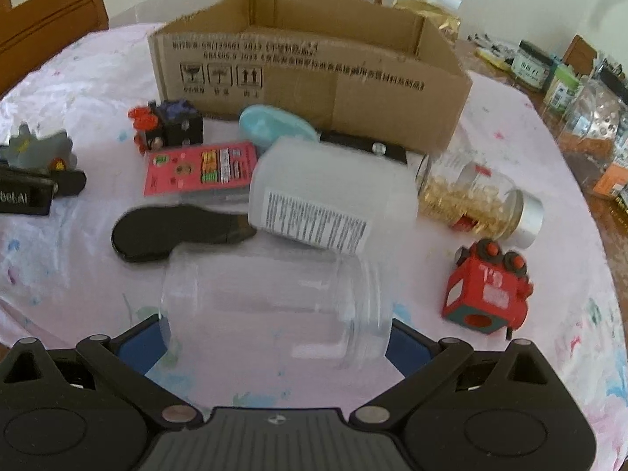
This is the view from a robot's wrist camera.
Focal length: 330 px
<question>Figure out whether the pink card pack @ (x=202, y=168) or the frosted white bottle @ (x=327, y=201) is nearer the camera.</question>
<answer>frosted white bottle</answer>
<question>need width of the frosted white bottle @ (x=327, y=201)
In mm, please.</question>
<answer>83</answer>
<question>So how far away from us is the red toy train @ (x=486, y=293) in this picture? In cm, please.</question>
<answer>14.6</answer>
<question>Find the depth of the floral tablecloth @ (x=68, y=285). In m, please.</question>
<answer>0.168</answer>
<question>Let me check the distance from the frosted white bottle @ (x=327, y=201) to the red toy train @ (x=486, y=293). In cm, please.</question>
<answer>9.8</answer>
